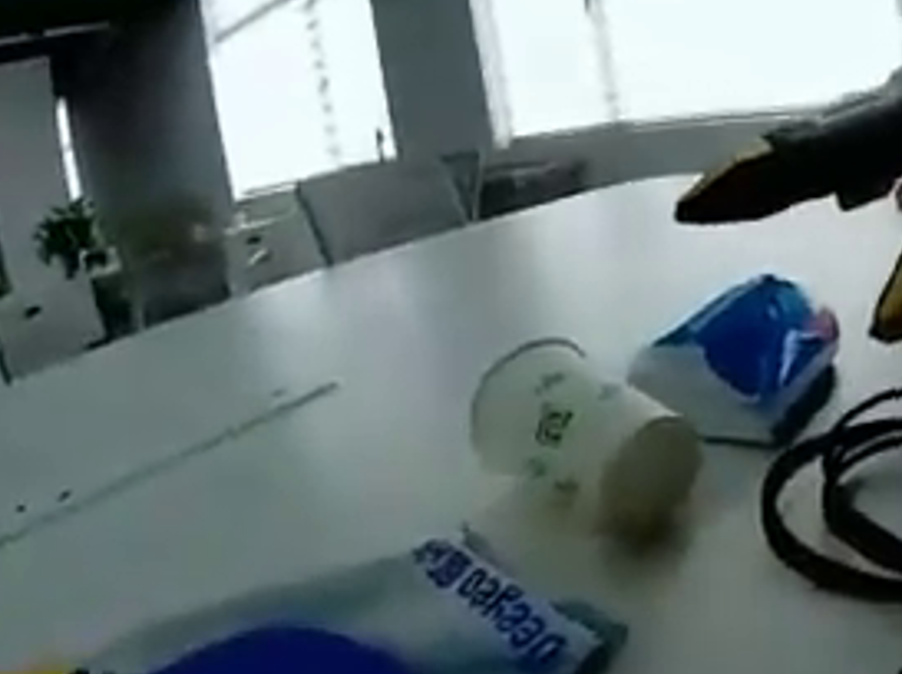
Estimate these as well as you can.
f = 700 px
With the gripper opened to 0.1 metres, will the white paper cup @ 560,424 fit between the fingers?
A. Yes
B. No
A. Yes
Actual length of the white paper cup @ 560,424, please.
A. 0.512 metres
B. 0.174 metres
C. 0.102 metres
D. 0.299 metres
C. 0.102 metres
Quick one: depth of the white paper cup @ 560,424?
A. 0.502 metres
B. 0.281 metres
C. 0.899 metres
B. 0.281 metres
